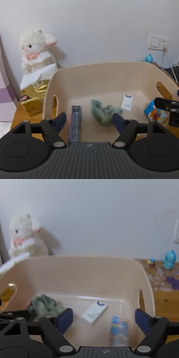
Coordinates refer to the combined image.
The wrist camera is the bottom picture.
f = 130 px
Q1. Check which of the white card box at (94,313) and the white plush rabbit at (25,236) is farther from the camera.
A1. The white plush rabbit.

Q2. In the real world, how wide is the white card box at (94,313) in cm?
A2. 3.4 cm.

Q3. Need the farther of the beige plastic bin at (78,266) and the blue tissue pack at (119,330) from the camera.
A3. The beige plastic bin.

